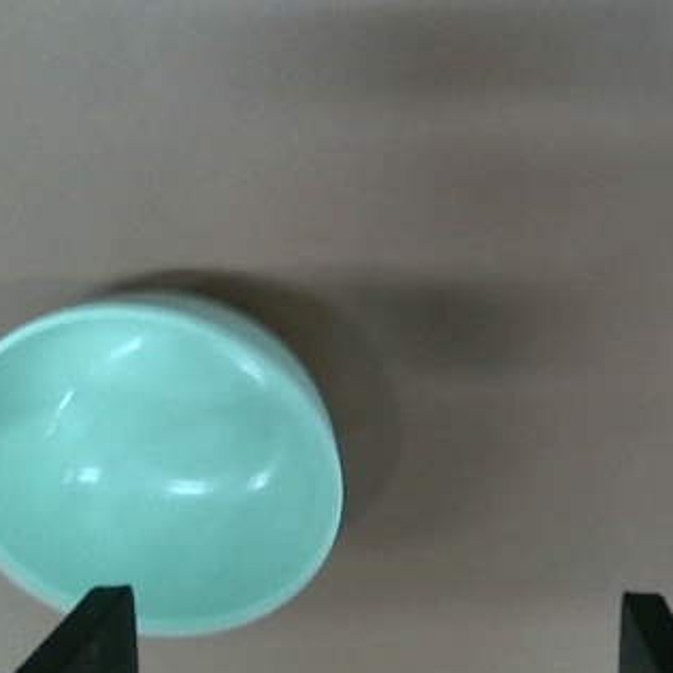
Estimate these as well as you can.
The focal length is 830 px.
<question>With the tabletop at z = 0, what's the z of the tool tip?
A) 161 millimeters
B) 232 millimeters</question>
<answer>A)</answer>
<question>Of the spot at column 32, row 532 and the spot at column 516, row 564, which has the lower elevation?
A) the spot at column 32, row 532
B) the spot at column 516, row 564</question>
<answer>B)</answer>
